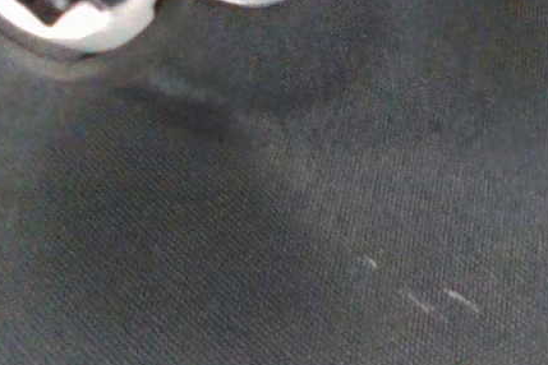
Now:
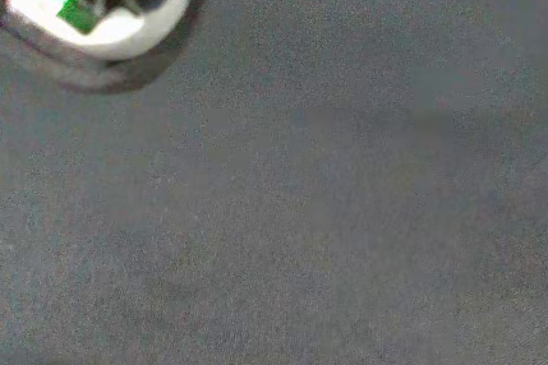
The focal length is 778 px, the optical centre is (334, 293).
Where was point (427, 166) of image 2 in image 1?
out of view
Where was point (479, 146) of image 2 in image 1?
out of view
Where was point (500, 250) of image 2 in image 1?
out of view
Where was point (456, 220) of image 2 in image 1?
out of view
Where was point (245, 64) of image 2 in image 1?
out of view
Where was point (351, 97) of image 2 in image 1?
out of view
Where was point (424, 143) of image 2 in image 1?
out of view
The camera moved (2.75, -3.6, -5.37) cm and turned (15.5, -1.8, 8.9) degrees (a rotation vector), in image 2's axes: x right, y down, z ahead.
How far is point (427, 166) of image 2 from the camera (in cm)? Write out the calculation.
Same point in image 1: out of view, so can't triangulate
Estimated depth ≈ 25.5 cm
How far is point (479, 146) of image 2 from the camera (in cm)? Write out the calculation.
Same point in image 1: out of view, so can't triangulate
Estimated depth ≈ 26.0 cm
